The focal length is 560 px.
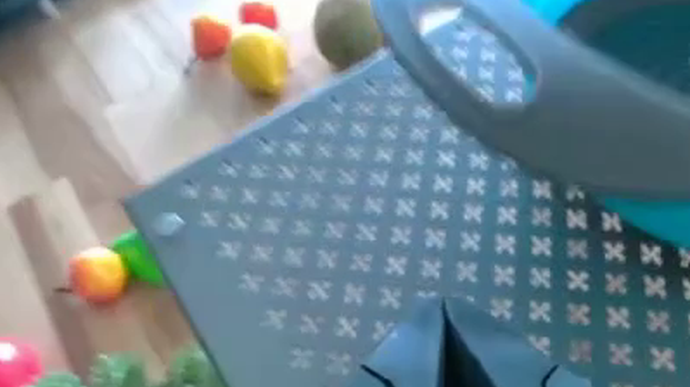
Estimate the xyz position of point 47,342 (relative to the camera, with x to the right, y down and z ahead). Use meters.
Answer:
(-0.174, 0.089, 0.340)

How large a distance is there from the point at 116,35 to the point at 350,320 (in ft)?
1.44

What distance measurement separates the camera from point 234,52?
1.395 feet

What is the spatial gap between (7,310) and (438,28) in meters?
0.31

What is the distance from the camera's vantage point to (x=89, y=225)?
0.39 metres

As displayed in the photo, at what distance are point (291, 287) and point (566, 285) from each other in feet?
0.28

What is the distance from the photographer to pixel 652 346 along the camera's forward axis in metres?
0.15

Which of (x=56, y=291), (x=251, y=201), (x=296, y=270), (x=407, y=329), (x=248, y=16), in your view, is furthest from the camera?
(x=248, y=16)

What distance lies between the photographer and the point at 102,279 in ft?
1.11

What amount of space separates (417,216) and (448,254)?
0.02 metres

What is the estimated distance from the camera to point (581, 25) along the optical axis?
0.732ft

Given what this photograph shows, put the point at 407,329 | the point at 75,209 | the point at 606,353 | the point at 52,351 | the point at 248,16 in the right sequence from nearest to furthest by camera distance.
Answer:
the point at 407,329 → the point at 606,353 → the point at 52,351 → the point at 75,209 → the point at 248,16

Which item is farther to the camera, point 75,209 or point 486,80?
point 75,209

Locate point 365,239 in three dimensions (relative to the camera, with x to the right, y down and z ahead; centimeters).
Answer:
(0.7, 1.5, 18.4)

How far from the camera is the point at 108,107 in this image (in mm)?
459

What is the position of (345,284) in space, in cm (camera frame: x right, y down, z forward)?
(0.0, 2.9, 17.5)

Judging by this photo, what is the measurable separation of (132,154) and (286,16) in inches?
6.95

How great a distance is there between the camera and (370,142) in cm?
21.0

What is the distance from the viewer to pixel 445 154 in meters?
0.20

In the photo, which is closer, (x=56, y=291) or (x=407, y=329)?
(x=407, y=329)

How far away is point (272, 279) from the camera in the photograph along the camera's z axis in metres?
0.18

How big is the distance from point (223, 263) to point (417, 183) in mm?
70

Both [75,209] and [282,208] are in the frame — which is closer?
[282,208]
